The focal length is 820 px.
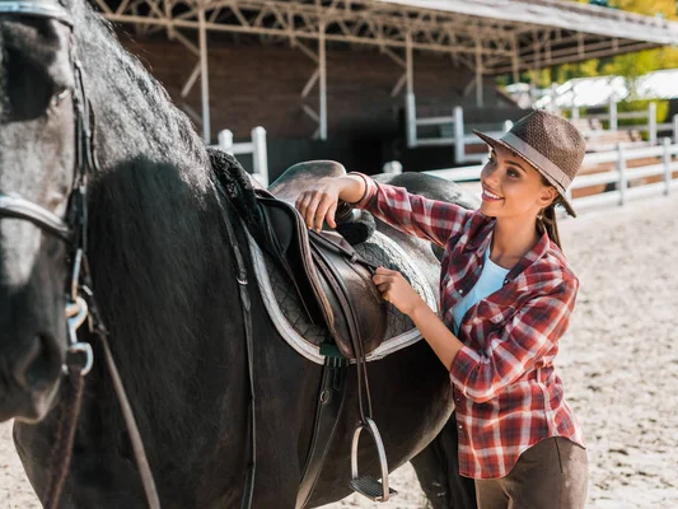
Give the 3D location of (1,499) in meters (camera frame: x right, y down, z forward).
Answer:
(-1.44, 1.05, 3.56)

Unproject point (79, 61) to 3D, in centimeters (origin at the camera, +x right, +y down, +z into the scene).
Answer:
(-40, -30, 129)

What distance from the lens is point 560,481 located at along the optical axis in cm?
200

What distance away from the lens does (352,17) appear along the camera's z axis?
1651 cm

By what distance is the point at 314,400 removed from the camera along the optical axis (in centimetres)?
192

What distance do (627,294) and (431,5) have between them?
6964mm

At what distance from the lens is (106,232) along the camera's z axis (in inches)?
56.0

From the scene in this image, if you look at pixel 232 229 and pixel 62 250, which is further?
pixel 232 229

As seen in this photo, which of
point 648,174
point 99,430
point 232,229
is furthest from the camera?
point 648,174

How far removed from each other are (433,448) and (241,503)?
125 cm

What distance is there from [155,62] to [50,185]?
1435 cm

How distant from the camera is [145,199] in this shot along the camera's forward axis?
149 cm

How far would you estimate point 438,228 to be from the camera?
239 centimetres

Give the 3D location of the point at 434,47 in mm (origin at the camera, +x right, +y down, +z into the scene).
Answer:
(2274, -4925, 19616)

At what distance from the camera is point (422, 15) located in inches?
690

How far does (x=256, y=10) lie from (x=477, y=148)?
5209mm

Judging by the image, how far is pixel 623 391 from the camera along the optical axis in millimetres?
5088

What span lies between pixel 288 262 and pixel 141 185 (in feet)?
1.48

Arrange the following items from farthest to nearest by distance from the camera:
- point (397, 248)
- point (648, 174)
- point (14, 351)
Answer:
1. point (648, 174)
2. point (397, 248)
3. point (14, 351)

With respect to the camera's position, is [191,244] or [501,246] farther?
[501,246]

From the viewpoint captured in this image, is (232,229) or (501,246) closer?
(232,229)

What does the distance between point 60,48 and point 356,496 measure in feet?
9.16

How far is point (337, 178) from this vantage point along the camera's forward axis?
217cm
